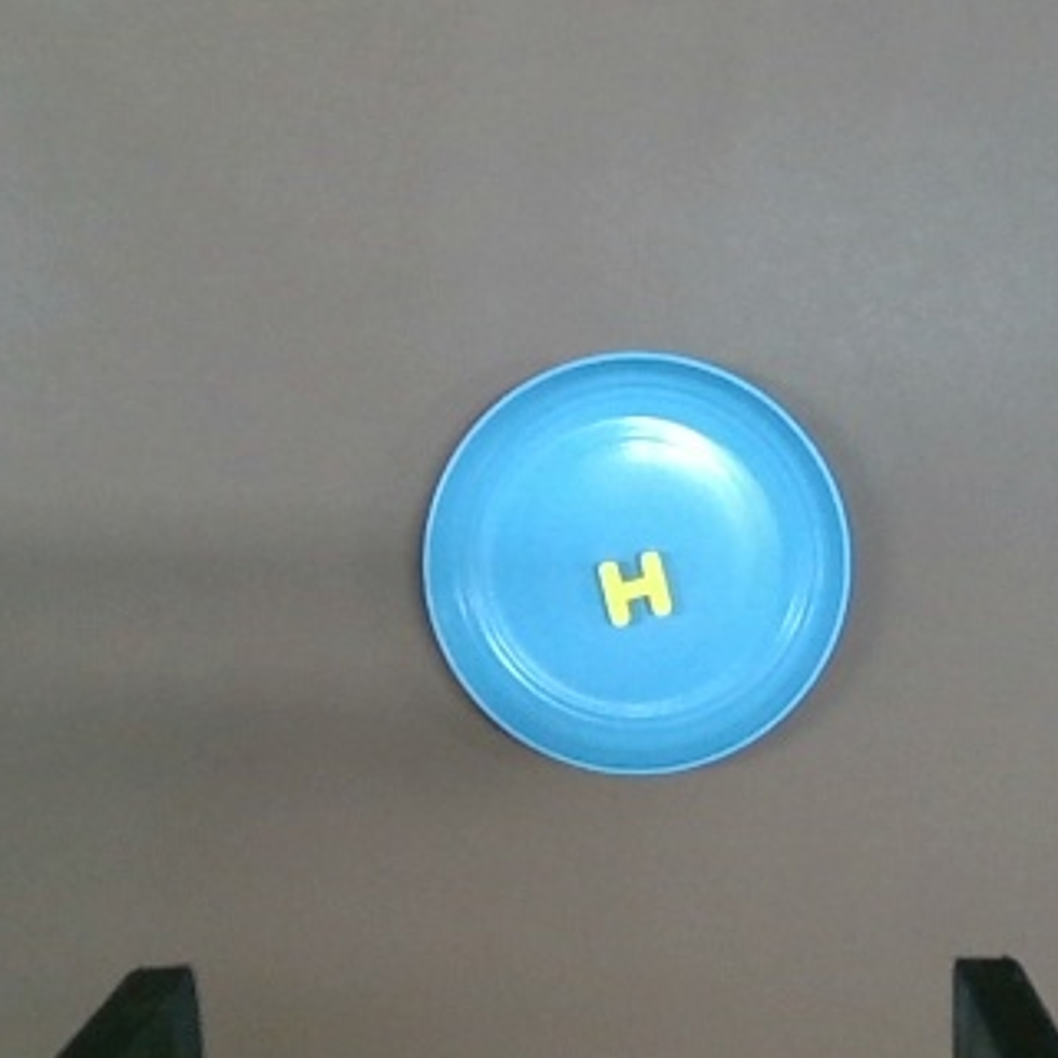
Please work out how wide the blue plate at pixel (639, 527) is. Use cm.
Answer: I'd estimate 19.7 cm.
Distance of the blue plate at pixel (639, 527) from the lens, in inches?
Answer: Around 23.9 in.
